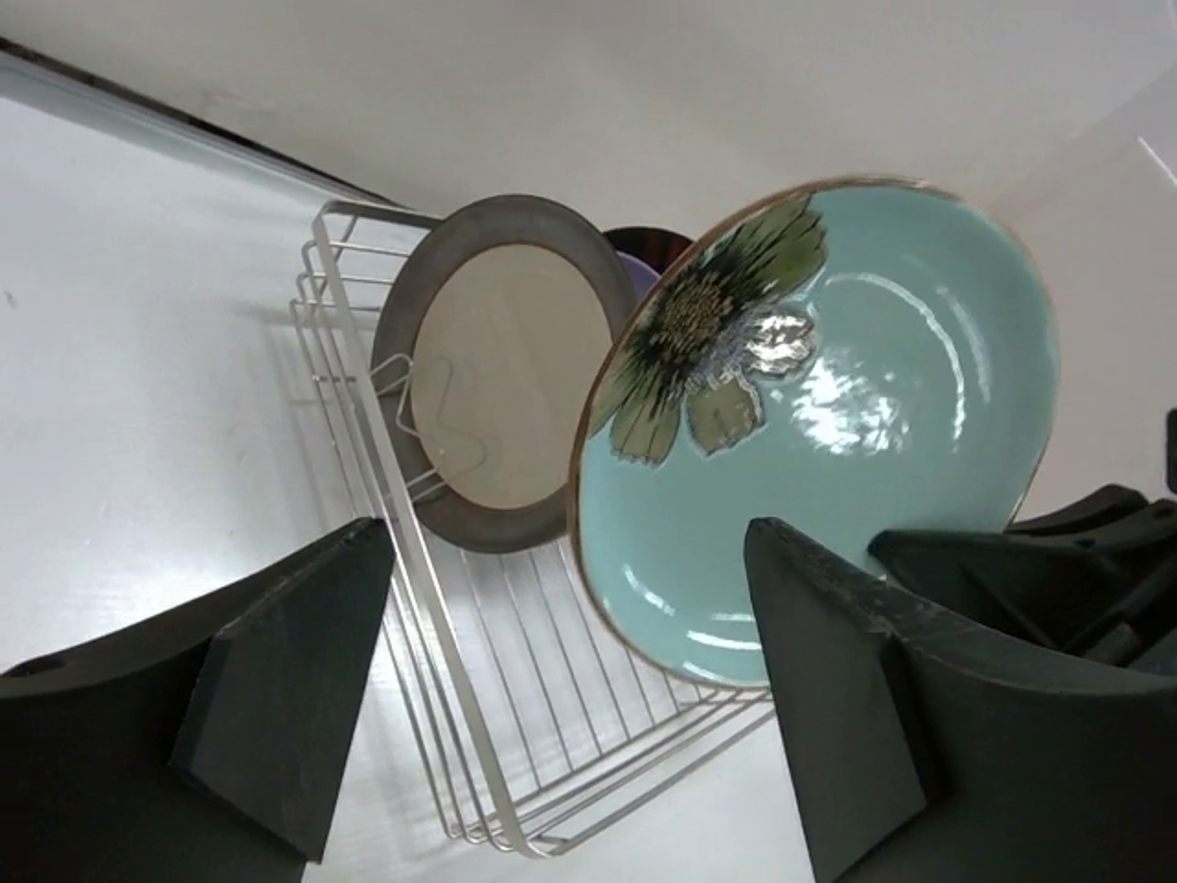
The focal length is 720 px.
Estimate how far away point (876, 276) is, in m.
0.247
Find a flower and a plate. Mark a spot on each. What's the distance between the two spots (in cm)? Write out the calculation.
Flower: pixel (718, 326), depth ≈ 23.4 cm
Plate: pixel (835, 368), depth ≈ 26.3 cm
Difference in the image plane ≈ 4.9 cm
Depth difference = 26.3 − 23.4 = 2.9 cm
Straight-line distance = √(difference in the image plane² + depth difference²) = √(4.9² + 2.9²) = 5.7 cm
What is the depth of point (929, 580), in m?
0.297
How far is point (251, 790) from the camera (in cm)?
8.9
